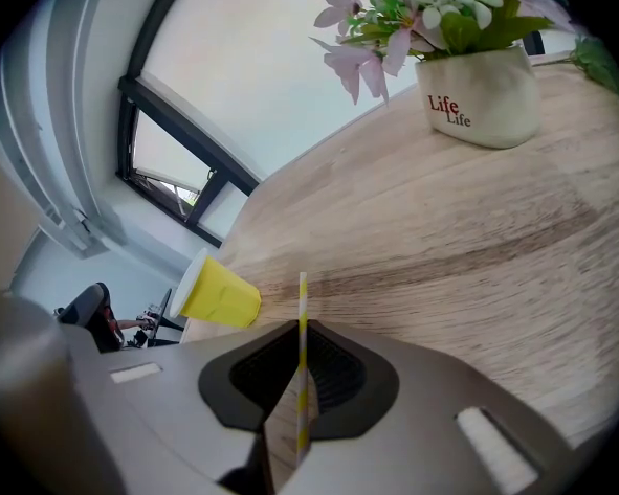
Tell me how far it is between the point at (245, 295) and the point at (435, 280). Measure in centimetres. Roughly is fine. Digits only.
16
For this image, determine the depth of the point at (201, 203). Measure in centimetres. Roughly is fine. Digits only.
107
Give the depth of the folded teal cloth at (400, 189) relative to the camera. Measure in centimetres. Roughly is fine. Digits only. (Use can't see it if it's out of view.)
can't see it
